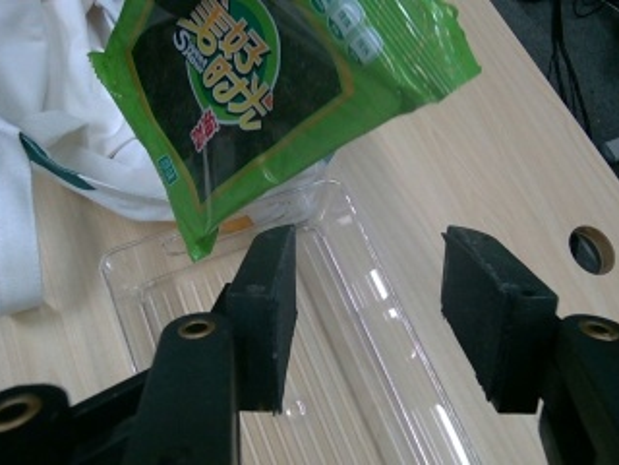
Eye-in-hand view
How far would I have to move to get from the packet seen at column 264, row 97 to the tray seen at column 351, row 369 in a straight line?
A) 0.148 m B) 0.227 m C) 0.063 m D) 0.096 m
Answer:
B
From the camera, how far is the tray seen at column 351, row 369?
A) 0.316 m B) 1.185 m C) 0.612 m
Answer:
A
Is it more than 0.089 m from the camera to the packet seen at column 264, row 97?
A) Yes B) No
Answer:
A
